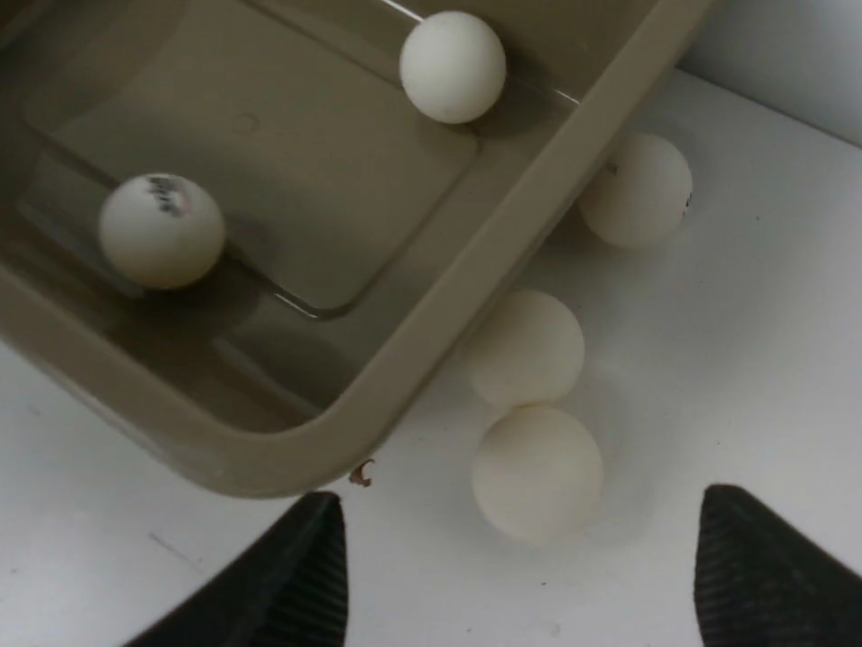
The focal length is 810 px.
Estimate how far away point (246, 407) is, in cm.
28.0
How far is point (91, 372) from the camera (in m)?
0.192
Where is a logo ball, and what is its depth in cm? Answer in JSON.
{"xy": [161, 231], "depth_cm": 27.5}
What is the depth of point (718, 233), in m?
0.310
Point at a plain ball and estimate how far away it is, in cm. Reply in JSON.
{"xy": [451, 65], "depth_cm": 30.4}
